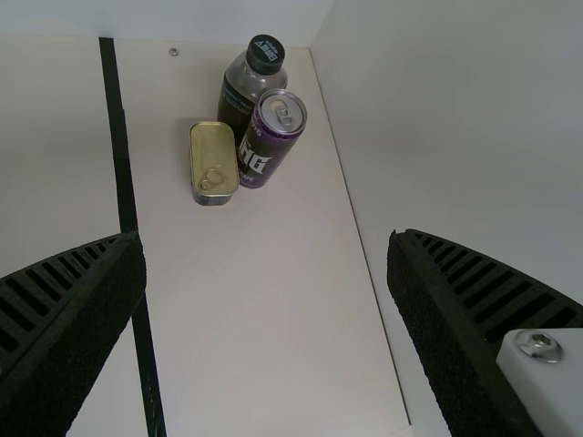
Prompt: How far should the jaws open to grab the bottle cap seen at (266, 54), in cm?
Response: 4

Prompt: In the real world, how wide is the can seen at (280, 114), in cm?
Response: 5

